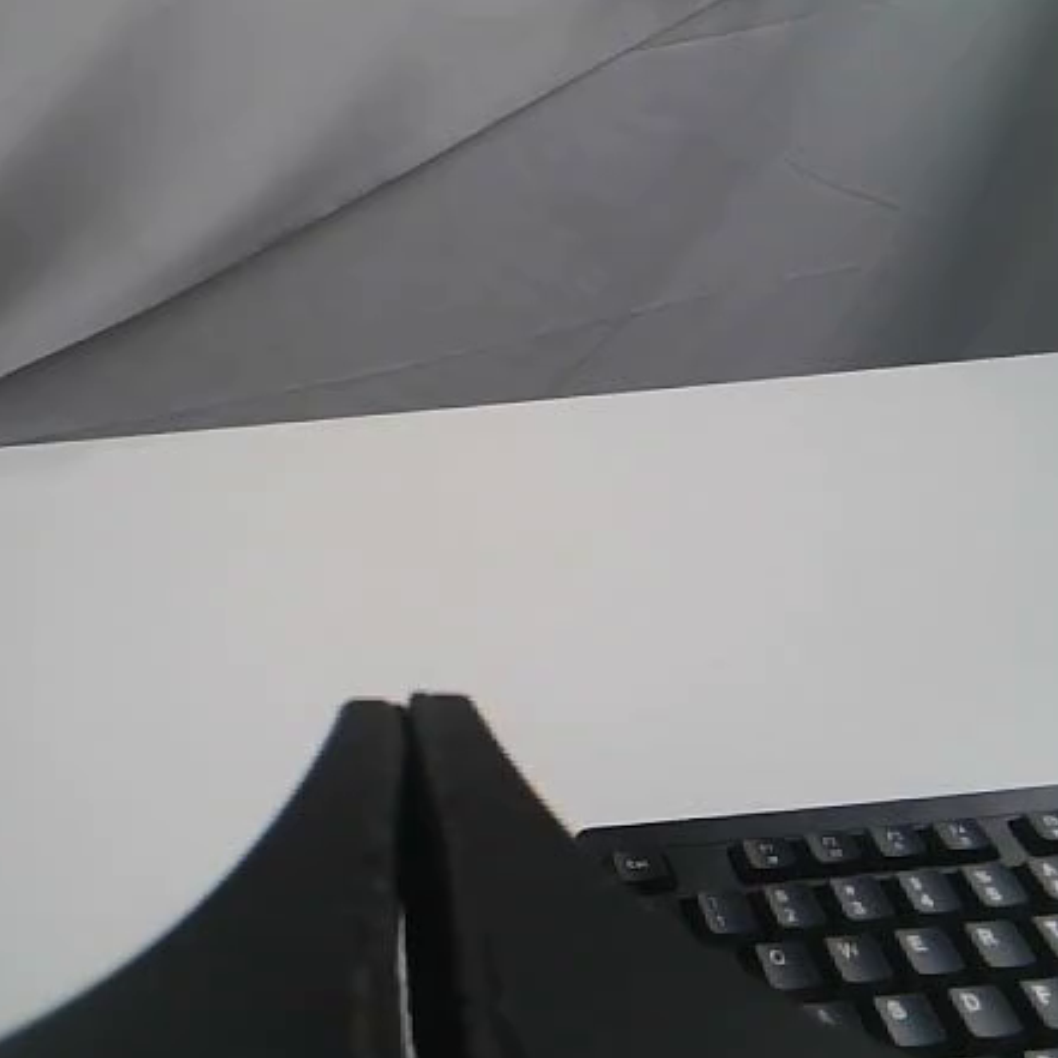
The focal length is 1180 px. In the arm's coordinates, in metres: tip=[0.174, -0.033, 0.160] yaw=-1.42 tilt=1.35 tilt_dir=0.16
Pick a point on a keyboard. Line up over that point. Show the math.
Keyboard: at (984, 934)
Spot straight below the gripper: below the picture
Offset right in the picture: about 0.149 m
Offset up in the picture: about 0.121 m
Picture right, in the arm's axes = (cos(yaw), sin(yaw)) = (cos(-1.42), sin(-1.42)) = (0.150, -0.989)
Picture up, in the arm's axes = (-sin(yaw), cos(yaw)) = (0.989, 0.150)
Move = offset right * picture right + offset up * picture up = 0.149 * (0.150, -0.989) + 0.121 * (0.989, 0.150) = (0.142, -0.129) m
Goal = tip + move = (0.174, -0.033) + (0.142, -0.129) = (0.316, -0.162) m
Length of the move = sqrt(0.142^2 + (-0.129)^2) = 0.192 m
Lined up already (within 0.02 m)? 0.192 >= 0.02, so no
